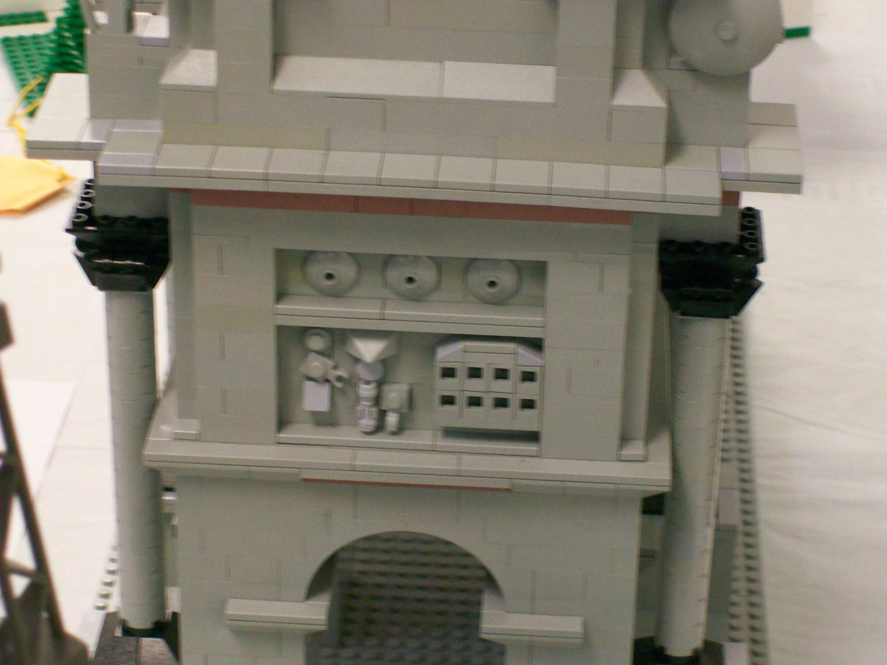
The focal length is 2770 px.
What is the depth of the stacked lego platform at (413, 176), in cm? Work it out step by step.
Opposite edges: (33, 127), (802, 162)
Physical span ≈ 22.6 cm
Span in pixels = √((802 - 33)² + (162 - 127)²) = 770 px
Distance from the camera = focal length · physical span / span in pixels = 2770 · 22.6 / 770 = 81.3 cm
